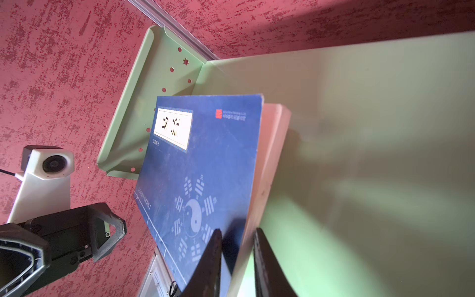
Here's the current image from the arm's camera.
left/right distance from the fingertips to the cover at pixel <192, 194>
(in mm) 31 to the left
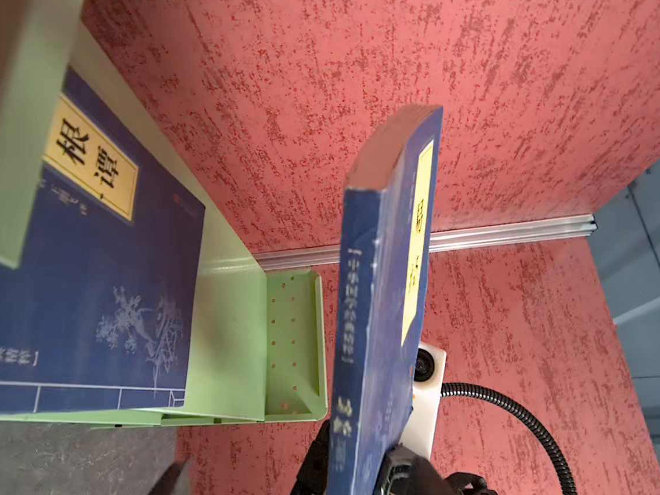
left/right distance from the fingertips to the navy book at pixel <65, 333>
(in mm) 92 to the left
